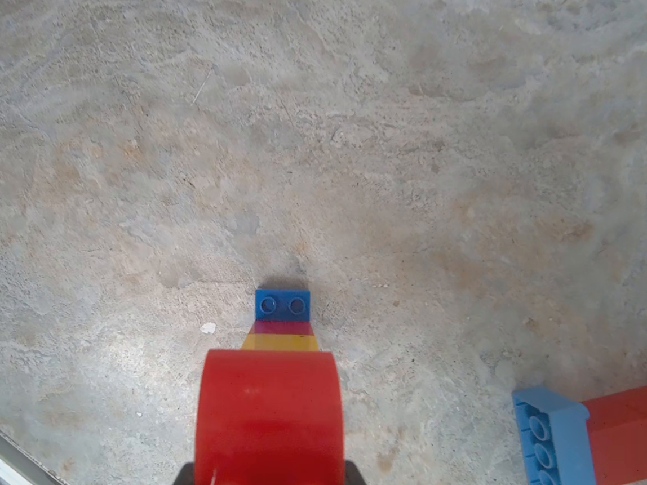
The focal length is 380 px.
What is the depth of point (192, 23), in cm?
23.0
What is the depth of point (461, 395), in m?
0.241
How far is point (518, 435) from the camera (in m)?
0.243
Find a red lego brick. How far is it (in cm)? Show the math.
Location: (269, 413)
Edge pixels: (194, 465), (343, 466)
Size in the image = sqrt((343 - 194)^2 + (466 - 465)^2) = 149 px
Physical size ≈ 3.0 cm
Depth = focal length * physical size / size in the image = 380 * 3.0 / 149 = 7.7 cm
